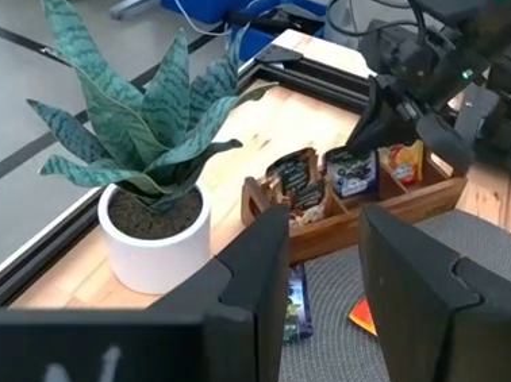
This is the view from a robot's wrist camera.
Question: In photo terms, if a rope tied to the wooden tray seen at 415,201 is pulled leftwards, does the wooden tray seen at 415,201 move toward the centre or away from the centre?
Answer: toward the centre

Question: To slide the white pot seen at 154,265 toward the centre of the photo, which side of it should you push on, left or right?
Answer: left

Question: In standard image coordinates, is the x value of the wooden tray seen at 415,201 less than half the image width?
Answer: no

